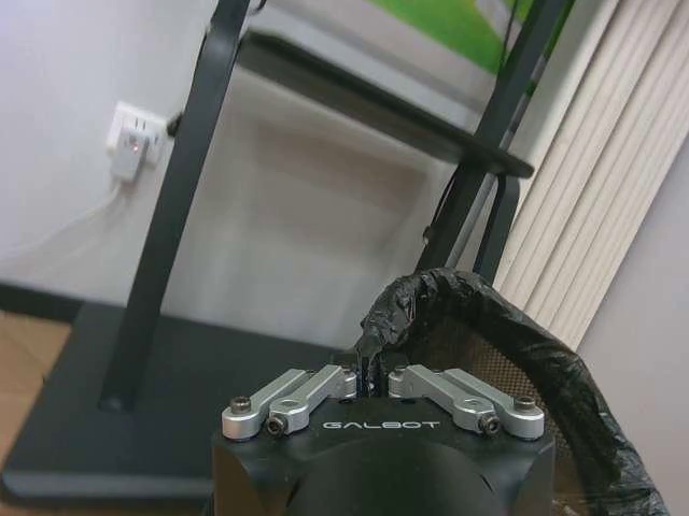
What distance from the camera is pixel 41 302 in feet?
2.596

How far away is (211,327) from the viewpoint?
0.845m

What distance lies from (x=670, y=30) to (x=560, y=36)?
20.1cm

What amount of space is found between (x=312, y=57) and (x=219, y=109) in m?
0.135

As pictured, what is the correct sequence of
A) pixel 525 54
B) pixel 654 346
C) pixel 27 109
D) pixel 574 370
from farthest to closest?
pixel 654 346 > pixel 525 54 > pixel 27 109 > pixel 574 370

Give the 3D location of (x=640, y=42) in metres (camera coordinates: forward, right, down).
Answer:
(0.826, 0.578, -0.435)

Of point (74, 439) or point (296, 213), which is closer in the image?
point (74, 439)

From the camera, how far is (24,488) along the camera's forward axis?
40.9 cm

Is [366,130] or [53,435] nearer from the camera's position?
[53,435]

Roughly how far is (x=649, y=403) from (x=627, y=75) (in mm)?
688

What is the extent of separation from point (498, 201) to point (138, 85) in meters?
0.660

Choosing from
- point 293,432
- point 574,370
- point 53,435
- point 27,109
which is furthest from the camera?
point 27,109

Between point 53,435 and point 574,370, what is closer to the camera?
point 574,370

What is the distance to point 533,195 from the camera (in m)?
0.871

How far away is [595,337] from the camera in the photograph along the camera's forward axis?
3.408 feet

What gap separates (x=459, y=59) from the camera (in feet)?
2.892

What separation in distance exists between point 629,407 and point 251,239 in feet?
2.985

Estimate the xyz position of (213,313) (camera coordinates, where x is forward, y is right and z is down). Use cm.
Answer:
(89.7, -28.1, 10.7)

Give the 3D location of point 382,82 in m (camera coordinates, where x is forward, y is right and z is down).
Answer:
(0.850, 0.074, -0.365)

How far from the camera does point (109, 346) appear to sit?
0.656 m

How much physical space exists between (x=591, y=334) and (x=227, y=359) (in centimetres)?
87.6

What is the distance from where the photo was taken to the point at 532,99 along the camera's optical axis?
0.911 metres

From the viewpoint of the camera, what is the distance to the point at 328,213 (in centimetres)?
90.5
